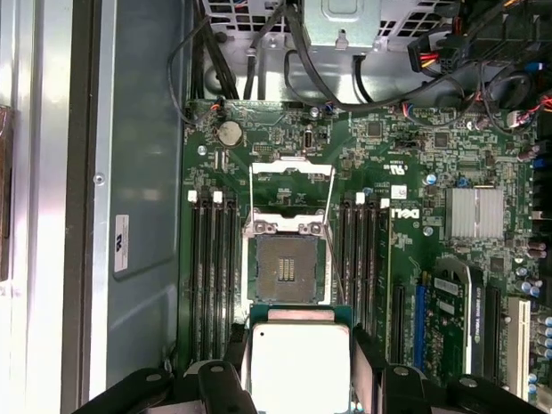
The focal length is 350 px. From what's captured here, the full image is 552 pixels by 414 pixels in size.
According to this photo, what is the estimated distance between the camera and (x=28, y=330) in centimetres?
31.1

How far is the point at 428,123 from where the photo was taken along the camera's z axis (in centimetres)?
30.3

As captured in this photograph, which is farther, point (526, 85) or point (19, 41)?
point (19, 41)

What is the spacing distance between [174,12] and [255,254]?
0.650ft

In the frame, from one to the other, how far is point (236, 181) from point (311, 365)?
187 mm

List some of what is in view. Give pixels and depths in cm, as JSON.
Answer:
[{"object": "cpu", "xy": [297, 361], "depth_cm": 14.3}]

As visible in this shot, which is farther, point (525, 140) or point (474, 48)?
point (525, 140)

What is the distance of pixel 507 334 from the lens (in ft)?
0.97

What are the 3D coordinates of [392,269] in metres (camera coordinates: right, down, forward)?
(0.099, 0.053, 0.299)

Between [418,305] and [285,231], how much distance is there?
128 mm

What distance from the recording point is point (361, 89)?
306 millimetres

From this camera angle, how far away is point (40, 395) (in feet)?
1.01

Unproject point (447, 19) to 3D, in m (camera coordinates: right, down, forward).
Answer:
(0.136, -0.149, 0.279)

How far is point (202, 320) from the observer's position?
0.963 feet

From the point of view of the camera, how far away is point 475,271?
0.764ft

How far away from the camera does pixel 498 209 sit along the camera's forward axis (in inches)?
11.43

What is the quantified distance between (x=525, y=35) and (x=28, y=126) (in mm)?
403

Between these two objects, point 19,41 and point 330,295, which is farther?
point 19,41
